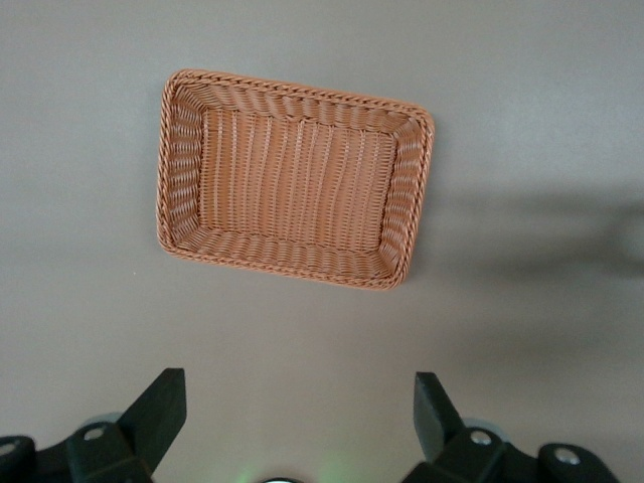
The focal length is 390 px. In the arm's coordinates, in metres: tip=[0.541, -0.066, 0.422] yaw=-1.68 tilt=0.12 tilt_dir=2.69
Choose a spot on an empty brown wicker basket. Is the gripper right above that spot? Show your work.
Empty brown wicker basket: at (293, 181)
Going straight down, the gripper lands at: (329, 232)
Error right in the image ≈ -0.050 m
Error up in the image ≈ 0.075 m
Image right, in the arm's axes = (cos(yaw), sin(yaw)) = (cos(-1.68), sin(-1.68)) = (-0.109, -0.994)
Image up, in the arm's axes = (-sin(yaw), cos(yaw)) = (0.994, -0.109)
Move = error right · image right + error up · image up = -0.050 · (-0.109, -0.994) + 0.075 · (0.994, -0.109) = (0.080, 0.042) m
New position = tip + move = (0.541, -0.066) + (0.080, 0.042) = (0.621, -0.024) m
Length of the move = √(0.080² + 0.042²) = 0.090 m
Lined up (within 0.02 m)? 0.090 ≥ 0.02, so no
